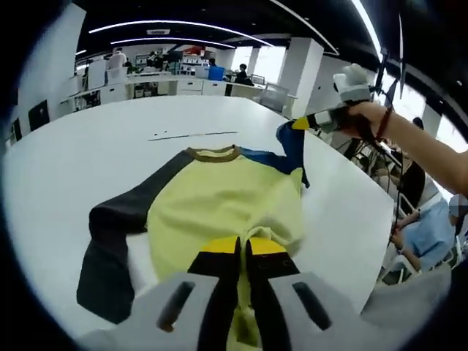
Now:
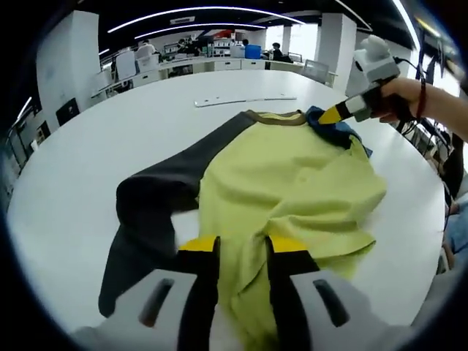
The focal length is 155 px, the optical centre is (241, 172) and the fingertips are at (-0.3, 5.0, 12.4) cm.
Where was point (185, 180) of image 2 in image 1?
[136, 212]
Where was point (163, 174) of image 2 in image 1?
[121, 206]
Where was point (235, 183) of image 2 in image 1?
[176, 214]
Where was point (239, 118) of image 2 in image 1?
[179, 156]
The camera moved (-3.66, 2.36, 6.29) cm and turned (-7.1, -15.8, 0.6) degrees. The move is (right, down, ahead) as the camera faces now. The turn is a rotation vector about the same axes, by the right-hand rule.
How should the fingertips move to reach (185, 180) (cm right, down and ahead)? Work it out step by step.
Same point in image 1: (136, 212)
Lens distortion: too large to triangulate
Depth by eye ≈ 15.5 cm
Right of the camera ≈ -5.9 cm
Down from the camera ≈ 0.9 cm
From the fingertips = (right, down, depth) − fingertips = (-5.9, 0.9, 15.5) − (-0.3, 5.0, 12.4) = (-5.6, -4.1, 3.1) cm
Between the fingers? no
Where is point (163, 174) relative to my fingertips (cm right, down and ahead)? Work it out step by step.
Same point in image 1: (121, 206)
Lens distortion: too large to triangulate
Depth by eye ≈ 14.9 cm
Right of the camera ≈ -8.2 cm
Down from the camera ≈ 0.2 cm
From the fingertips = (right, down, depth) − fingertips = (-8.2, 0.2, 14.9) − (-0.3, 5.0, 12.4) = (-7.9, -4.8, 2.5) cm
Between the fingers? no
